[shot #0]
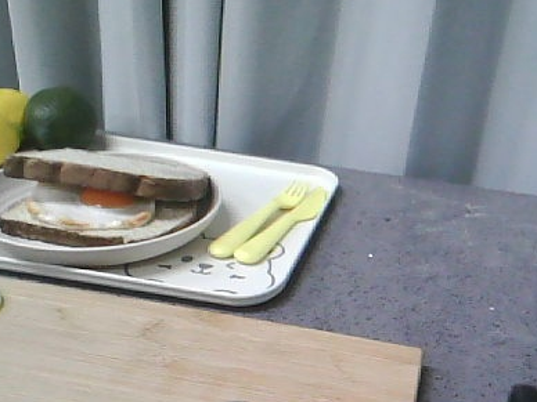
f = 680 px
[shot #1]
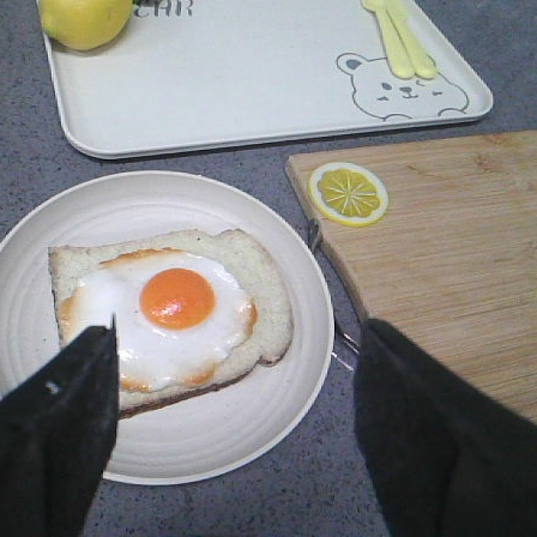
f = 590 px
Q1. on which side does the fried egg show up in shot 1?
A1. left

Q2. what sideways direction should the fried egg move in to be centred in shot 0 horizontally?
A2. right

